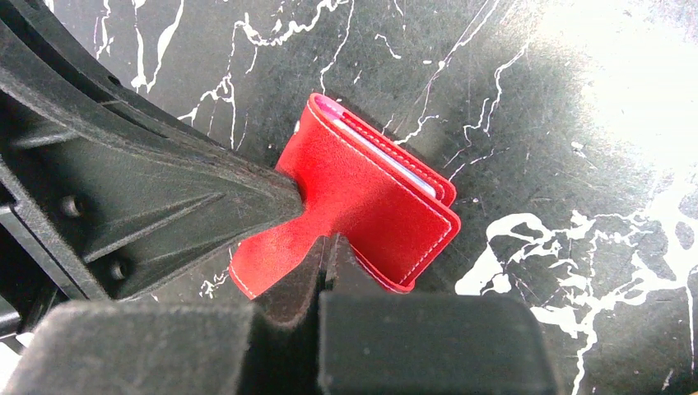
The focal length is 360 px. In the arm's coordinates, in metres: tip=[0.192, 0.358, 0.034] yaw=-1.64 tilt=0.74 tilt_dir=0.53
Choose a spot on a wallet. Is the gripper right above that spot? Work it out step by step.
Wallet: pixel (376, 197)
Spot straight below the gripper: (352, 227)
Gap right in the picture ≈ 0.019 m
Gap up in the picture ≈ 0.021 m
Picture right, in the arm's axes = (cos(yaw), sin(yaw)) = (cos(-1.64), sin(-1.64)) = (-0.069, -0.998)
Picture up, in the arm's axes = (-sin(yaw), cos(yaw)) = (0.998, -0.069)
Move = gap right × picture right + gap up × picture up = 0.019 × (-0.069, -0.998) + 0.021 × (0.998, -0.069) = (0.020, -0.020) m
Target = tip + move = (0.192, 0.358) + (0.020, -0.020) = (0.212, 0.338) m
Distance to move = √(0.020² + (-0.020)²) = 0.028 m
Lined up (within 0.02 m)? 0.028 ≥ 0.02, so no
